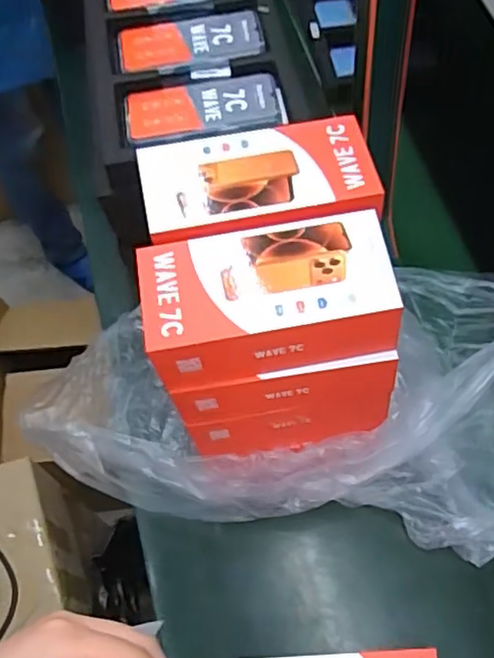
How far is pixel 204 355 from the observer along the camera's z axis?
43.6 centimetres

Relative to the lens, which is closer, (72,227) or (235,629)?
(235,629)

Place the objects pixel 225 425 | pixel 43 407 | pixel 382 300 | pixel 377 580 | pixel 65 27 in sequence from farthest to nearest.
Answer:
pixel 65 27, pixel 43 407, pixel 377 580, pixel 225 425, pixel 382 300

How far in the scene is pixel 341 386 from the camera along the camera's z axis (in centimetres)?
49.2

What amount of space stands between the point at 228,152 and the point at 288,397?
0.202 metres

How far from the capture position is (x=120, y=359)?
2.397 feet

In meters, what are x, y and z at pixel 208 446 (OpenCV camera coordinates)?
(-0.035, 0.112, 0.551)

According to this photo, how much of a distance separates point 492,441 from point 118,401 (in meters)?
0.435

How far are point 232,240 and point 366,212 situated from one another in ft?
0.336

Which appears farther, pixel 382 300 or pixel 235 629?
pixel 235 629

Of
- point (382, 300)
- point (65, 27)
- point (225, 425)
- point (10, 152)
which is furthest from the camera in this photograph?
point (10, 152)

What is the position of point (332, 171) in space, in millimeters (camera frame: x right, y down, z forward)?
(71, -119, 504)

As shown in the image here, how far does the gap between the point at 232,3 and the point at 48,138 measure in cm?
83.7

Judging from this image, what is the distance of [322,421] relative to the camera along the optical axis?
54.4cm

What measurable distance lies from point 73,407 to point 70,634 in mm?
472

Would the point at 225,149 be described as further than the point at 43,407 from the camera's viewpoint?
No

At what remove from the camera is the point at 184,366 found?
0.446 meters

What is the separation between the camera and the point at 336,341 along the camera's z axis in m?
0.443

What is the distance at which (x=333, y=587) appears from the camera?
1.891ft

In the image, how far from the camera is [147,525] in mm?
641

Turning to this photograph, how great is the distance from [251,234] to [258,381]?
0.361 feet

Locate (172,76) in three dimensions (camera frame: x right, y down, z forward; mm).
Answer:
(-79, -279, 786)

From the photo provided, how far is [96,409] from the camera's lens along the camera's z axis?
727 mm
